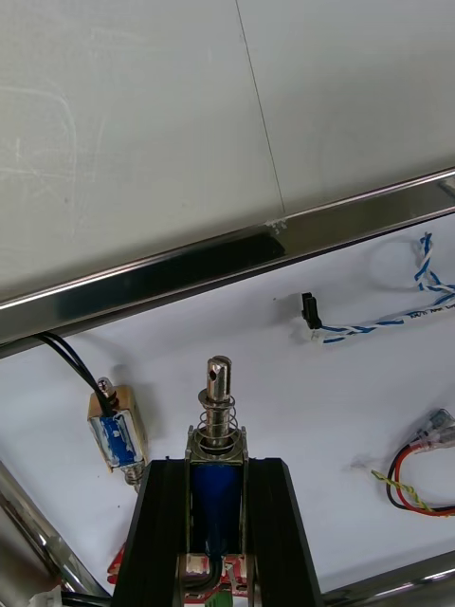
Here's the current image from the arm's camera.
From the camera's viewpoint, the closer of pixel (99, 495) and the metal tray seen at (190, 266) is the metal tray seen at (190, 266).
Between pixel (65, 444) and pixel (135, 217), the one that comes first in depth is pixel (135, 217).
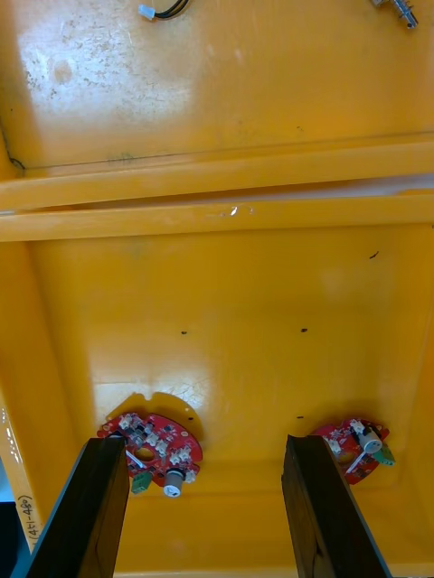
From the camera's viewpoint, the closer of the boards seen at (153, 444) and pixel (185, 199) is pixel (185, 199).
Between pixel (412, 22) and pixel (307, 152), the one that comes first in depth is pixel (307, 152).
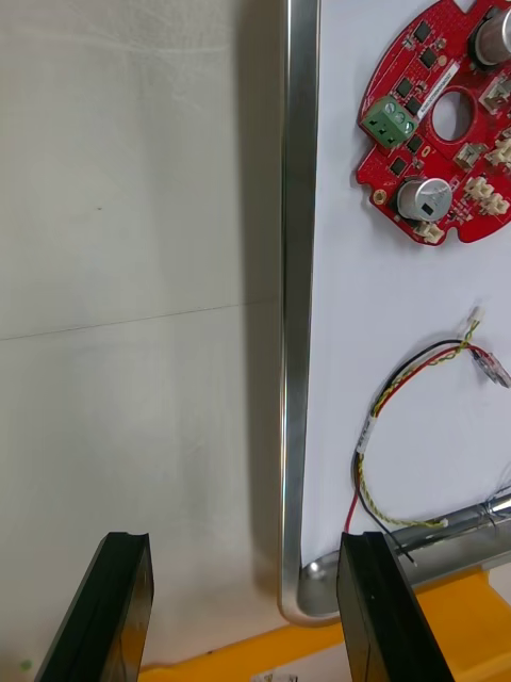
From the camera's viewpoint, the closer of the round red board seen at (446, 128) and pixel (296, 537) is the round red board seen at (446, 128).
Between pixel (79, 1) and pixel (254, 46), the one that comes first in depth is pixel (79, 1).
